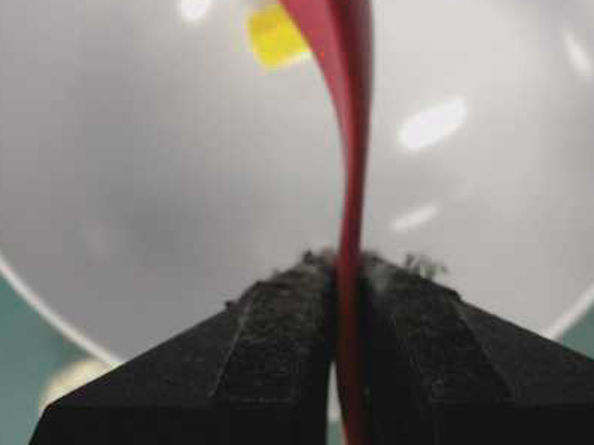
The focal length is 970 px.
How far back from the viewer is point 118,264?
0.826ft

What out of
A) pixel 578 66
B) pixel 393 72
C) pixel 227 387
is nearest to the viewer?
pixel 227 387

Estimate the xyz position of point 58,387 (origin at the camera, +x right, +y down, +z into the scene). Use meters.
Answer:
(-0.077, 0.054, 0.315)

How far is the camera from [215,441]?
0.266 feet

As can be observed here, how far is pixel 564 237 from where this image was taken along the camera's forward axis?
0.22m

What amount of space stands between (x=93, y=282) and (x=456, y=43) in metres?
0.11

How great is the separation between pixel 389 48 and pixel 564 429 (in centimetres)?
17.7

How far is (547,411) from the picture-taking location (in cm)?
8.4

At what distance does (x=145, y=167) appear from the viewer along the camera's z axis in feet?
0.84

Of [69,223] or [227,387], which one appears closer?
[227,387]

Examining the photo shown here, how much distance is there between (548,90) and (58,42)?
117 mm

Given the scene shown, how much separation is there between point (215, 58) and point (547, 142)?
89mm

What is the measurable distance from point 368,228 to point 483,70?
5.3cm

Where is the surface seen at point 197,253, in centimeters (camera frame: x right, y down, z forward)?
(-2.7, 0.8, 26.0)

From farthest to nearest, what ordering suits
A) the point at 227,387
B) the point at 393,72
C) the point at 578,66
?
1. the point at 393,72
2. the point at 578,66
3. the point at 227,387

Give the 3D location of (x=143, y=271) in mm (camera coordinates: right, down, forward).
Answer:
(-40, 13, 254)

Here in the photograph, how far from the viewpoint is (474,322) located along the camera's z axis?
0.12 meters

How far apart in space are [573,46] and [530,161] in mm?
32

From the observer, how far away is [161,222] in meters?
0.26

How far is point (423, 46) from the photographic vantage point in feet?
0.80

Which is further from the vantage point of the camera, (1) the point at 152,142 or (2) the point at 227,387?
(1) the point at 152,142

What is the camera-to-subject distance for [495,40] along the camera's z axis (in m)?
0.23
